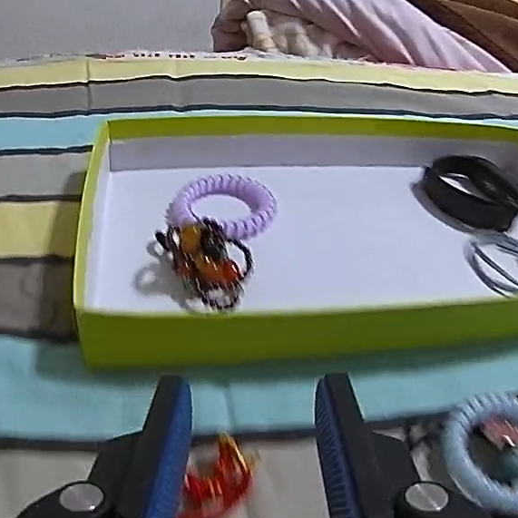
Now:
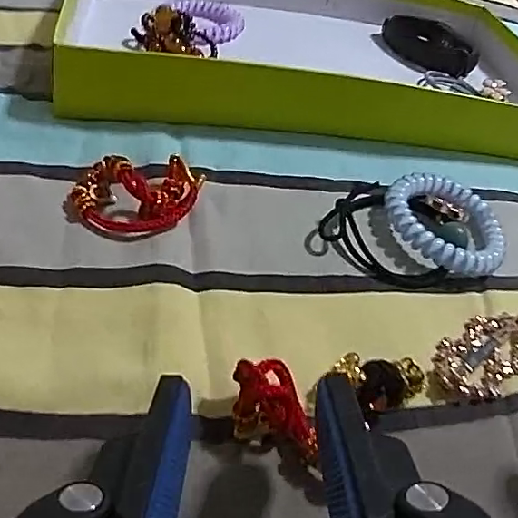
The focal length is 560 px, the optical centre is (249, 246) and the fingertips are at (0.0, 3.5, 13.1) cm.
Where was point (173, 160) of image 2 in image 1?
[222, 441]
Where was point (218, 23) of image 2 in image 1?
[248, 205]
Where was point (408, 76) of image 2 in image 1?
[456, 258]
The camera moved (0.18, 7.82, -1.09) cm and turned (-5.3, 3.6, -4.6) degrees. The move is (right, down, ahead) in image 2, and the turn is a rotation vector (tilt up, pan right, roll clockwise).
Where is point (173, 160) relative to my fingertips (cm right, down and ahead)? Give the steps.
Match in image 1: (222, 441)
Lens distortion: small
Corrected for the turn = (222, 441) rotated by (5.3, -3.6, 4.6) degrees = (175, 381)
Shift in y = 381 - 160 = 221 px
Pixels from centre = 381 - 246 = 135 px
Depth = (focal length × move down - pixels from centre × move ahead) / shift = (560 × 7.82 - 135 × (-1.09)) / 221 = (4379.2 - (-147.15)) / 221 = 4526.35 / 221 = 20.5 cm
Right of the camera = (x - centre x) × depth / focal length = (173 - 249) × 20.5 / 560 = -2.8 cm
Down from the camera = (y - centre y) × depth / focal length = (160 - 246) × 20.5 / 560 = -3.1 cm
From the fingertips = (right, down, depth) - fingertips = (-2.8, -3.1, 20.5) - (0.0, 3.5, 13.1) = (-2.8, -6.6, 7.4) cm
Would the fingertips close on that exact spot? no
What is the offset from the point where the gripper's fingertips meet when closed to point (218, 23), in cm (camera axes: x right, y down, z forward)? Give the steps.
Match in image 1: (248, 205)
Lens distortion: too large to triangulate
Depth by eye ≈ 30.9 cm
Right of the camera ≈ -1.8 cm
Down from the camera ≈ -13.1 cm
From the fingertips = (right, down, depth) - fingertips = (-1.8, -13.1, 30.9) - (0.0, 3.5, 13.1) = (-1.8, -16.6, 17.8) cm
Would the fingertips close on that exact spot? no
